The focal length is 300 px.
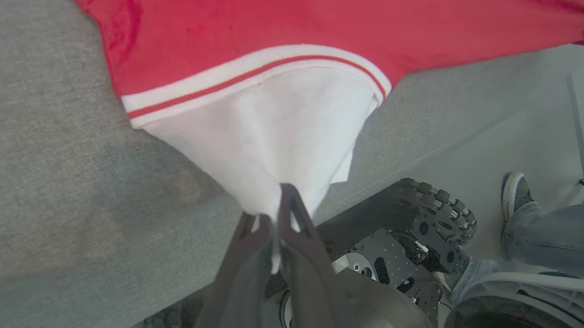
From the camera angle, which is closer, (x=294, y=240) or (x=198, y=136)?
(x=294, y=240)

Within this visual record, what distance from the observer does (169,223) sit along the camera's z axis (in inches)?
6.91

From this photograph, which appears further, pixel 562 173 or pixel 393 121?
pixel 562 173

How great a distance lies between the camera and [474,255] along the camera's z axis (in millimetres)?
800

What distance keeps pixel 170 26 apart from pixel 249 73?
0.150ft

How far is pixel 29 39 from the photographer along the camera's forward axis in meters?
0.130

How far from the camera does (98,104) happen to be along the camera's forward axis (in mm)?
147

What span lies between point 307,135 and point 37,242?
14.3 cm

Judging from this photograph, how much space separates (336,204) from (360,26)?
137 mm

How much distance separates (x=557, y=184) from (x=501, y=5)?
3.499ft

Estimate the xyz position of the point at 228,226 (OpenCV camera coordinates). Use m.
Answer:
(-0.042, 0.041, 0.197)

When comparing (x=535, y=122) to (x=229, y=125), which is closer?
(x=229, y=125)

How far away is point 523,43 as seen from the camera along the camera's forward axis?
12.11 inches

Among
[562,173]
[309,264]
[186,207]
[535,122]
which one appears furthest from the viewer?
[562,173]

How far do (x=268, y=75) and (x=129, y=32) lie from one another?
0.073 m

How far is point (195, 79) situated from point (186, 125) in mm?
26

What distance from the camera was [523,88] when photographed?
0.391 metres

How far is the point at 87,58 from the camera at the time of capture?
0.143 m

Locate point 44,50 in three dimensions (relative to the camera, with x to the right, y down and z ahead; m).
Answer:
(-0.115, -0.053, 0.133)

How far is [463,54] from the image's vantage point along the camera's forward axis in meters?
0.278

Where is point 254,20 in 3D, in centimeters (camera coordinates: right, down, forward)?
(-2.2, -8.4, 17.6)

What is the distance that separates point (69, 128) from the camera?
14.2cm

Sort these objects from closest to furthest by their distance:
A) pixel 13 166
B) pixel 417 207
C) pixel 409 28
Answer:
pixel 13 166
pixel 409 28
pixel 417 207
